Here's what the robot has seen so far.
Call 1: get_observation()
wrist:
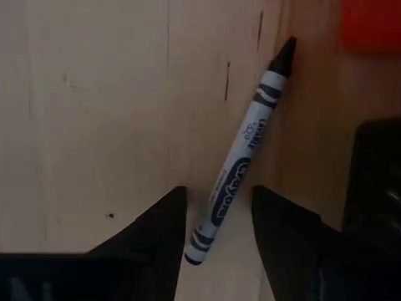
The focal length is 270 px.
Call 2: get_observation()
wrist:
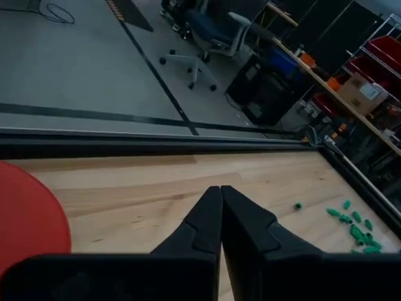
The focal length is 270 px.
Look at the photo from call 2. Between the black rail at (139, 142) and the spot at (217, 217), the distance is 10.1 inches.
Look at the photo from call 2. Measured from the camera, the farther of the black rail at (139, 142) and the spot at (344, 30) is the spot at (344, 30).
